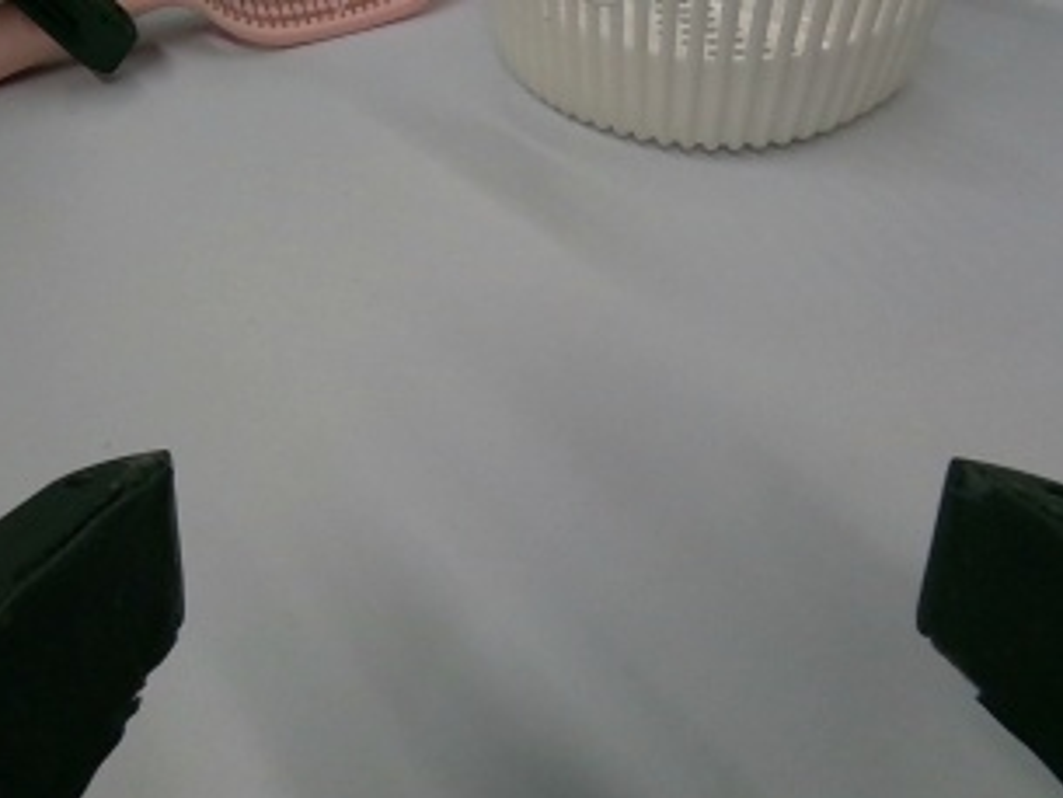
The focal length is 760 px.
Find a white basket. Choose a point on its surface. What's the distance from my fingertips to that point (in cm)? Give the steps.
Where the fingertips would meet: pixel (532, 462), depth ~ 11.2 cm
White basket: pixel (625, 60), depth ~ 21.9 cm
Forward = object depth - fingertip depth = 21.9 - 11.2 = 10.7 cm
Right of the fingertips ~ 3.6 cm
Down from the fingertips ~ -11.0 cm
Straight-line distance = sqrt(forward**2 + right**2 + down**2) = sqrt(10.7**2 + 3.6**2 + (-11.0)**2) = 15.8 cm
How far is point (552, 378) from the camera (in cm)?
18.7
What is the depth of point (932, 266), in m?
0.19
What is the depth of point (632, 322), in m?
0.19
